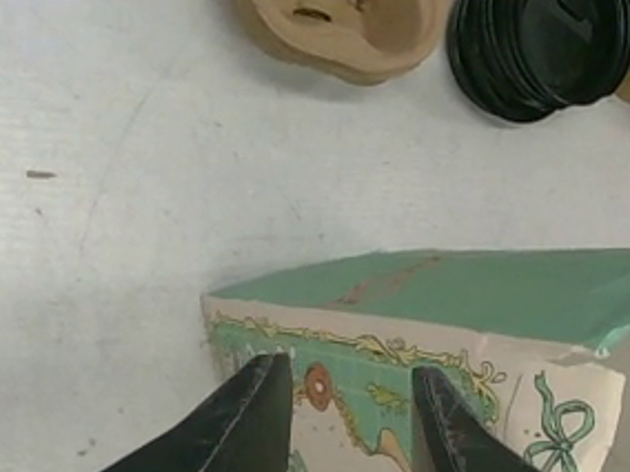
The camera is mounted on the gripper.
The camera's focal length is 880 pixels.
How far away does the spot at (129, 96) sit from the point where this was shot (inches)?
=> 17.0 in from the camera.
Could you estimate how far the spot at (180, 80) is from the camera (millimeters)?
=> The spot at (180, 80) sits about 442 mm away.
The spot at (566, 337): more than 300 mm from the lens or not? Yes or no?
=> No.
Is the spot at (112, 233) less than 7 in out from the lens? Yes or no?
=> No.
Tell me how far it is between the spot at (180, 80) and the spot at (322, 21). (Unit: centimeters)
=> ~7.7 cm
